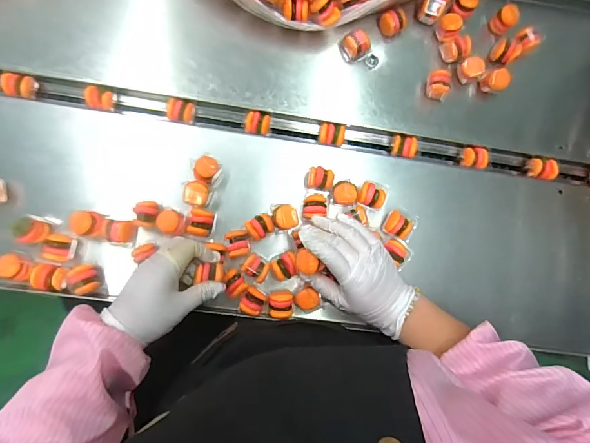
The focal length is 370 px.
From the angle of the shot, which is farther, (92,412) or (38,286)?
(38,286)

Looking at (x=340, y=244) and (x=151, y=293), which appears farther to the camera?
(x=340, y=244)

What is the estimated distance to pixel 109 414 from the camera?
0.338m

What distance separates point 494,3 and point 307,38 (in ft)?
0.887

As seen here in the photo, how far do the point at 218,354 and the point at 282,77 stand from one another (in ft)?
1.169

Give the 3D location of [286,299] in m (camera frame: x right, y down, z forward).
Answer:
(-0.010, 0.094, 0.453)

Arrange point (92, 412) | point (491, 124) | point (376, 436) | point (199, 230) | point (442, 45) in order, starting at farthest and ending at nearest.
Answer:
point (491, 124) > point (442, 45) > point (199, 230) > point (92, 412) > point (376, 436)

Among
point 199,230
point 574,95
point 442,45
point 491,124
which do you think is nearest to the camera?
point 199,230

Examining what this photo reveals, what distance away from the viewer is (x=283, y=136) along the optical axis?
1.786 ft

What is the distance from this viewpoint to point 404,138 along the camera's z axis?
516 mm

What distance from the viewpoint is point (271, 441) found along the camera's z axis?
0.226 meters

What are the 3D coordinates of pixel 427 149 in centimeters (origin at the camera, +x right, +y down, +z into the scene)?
(19.3, -10.5, 54.7)

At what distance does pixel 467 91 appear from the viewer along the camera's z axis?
54.5 cm

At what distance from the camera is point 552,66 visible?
2.162 feet

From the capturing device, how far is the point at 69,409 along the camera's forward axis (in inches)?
12.55

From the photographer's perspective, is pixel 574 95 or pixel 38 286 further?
pixel 574 95

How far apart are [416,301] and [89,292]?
38.1cm

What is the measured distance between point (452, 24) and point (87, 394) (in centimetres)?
59.8

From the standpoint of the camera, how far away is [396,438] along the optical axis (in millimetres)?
214

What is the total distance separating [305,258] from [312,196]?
0.311 feet

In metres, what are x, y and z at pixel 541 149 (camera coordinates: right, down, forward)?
(0.481, -0.140, 0.733)

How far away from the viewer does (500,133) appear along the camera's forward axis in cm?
80.1

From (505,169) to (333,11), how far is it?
34.4 centimetres
